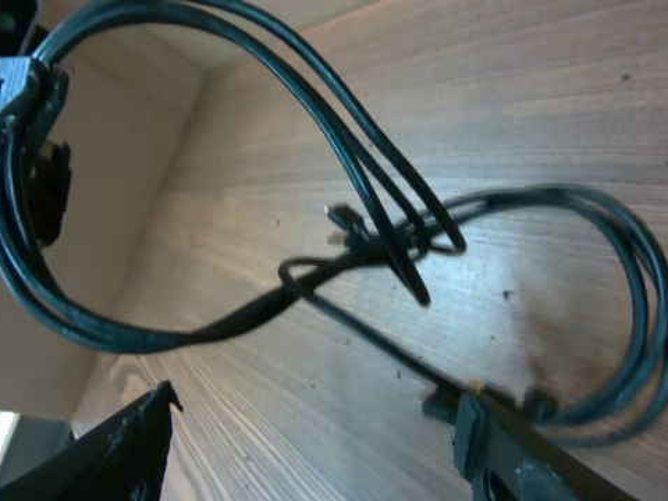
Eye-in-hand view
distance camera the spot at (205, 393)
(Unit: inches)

about 22.0 in

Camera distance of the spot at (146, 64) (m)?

about 0.882 m

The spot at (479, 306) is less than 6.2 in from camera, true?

no

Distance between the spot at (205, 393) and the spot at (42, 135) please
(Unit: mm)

about 453 mm

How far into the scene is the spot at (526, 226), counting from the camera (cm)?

about 32.3 cm

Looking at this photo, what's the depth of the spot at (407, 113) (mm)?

about 452 mm

